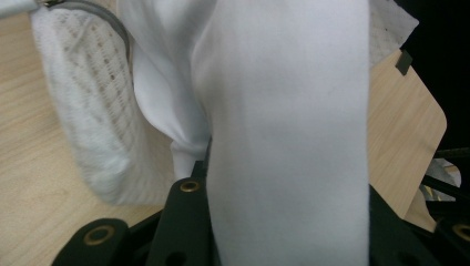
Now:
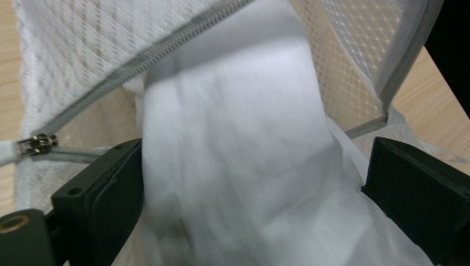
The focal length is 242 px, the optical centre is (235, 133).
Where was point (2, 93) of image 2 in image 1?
out of view
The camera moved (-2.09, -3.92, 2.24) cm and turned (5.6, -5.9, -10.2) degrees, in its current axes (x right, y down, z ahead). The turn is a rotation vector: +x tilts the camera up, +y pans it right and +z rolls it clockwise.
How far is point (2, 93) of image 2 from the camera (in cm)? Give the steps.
Same point in image 1: out of view, so can't triangulate
Estimated depth: about 14.0 cm
